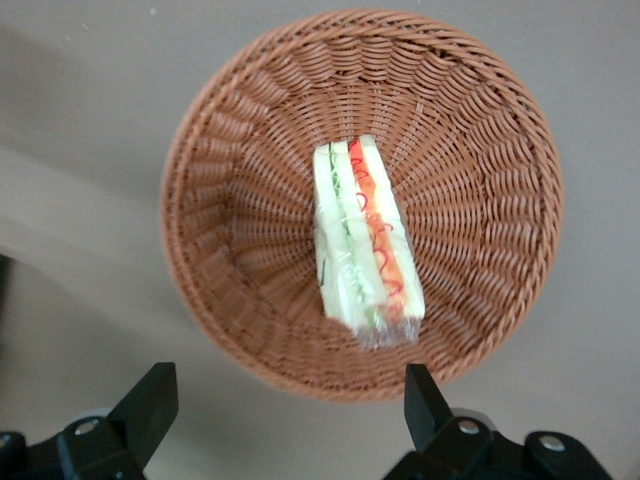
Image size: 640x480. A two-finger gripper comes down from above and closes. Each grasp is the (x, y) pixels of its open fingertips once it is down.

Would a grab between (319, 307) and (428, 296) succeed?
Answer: Yes

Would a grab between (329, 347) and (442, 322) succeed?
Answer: No

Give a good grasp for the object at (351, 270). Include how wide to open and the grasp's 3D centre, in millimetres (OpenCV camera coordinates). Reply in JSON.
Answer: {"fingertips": [[314, 272], [435, 278]], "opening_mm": 76, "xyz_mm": [33, 19, 244]}

